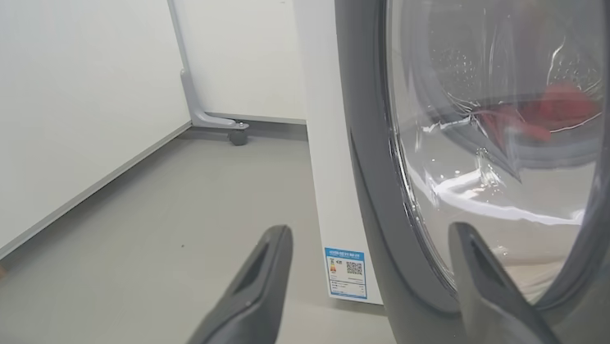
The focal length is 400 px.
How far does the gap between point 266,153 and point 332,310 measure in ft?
1.899

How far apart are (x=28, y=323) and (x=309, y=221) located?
1.638 ft

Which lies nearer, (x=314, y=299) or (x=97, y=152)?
(x=314, y=299)

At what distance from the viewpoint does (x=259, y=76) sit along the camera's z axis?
1.089 m

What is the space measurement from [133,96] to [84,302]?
504mm

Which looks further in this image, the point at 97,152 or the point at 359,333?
the point at 97,152

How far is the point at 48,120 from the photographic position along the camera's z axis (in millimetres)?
869

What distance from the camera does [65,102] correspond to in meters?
0.891

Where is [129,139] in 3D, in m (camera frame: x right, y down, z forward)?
(-0.427, -0.079, 1.048)

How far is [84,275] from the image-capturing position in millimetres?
797

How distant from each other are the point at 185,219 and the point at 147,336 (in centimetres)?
29.7

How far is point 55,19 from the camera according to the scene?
2.743ft

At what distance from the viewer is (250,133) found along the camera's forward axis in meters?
1.215

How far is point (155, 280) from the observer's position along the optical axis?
2.478 ft

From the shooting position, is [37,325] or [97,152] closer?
[37,325]

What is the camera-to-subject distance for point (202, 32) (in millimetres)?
1079

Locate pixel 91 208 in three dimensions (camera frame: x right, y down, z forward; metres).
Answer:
(-0.484, 0.086, 0.985)
